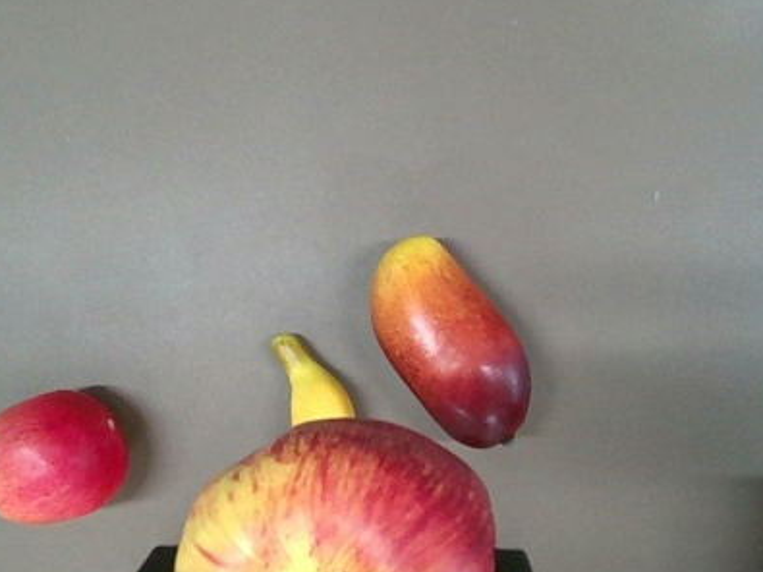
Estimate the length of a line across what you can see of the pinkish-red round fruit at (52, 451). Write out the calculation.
Actual size ≈ 7.1 cm
Edge pixels: (52, 393), (52, 522)
Size in the image = 522 − 393 = 129 px
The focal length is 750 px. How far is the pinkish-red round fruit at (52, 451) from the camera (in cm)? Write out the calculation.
Distance = focal length × actual size ÷ size in the image = 750 × 7.1 ÷ 129 = 41.3 cm
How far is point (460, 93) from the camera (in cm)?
43.3
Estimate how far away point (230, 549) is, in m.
0.135
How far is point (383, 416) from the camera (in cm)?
44.9
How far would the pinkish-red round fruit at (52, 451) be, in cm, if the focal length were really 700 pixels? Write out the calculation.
Distance = focal length × actual size ÷ size in the image = 700 × 7.1 ÷ 129 = 38.5 cm
